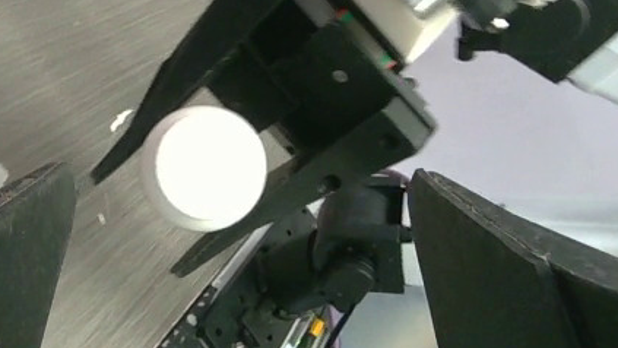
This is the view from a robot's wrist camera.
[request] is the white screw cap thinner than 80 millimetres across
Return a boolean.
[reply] true
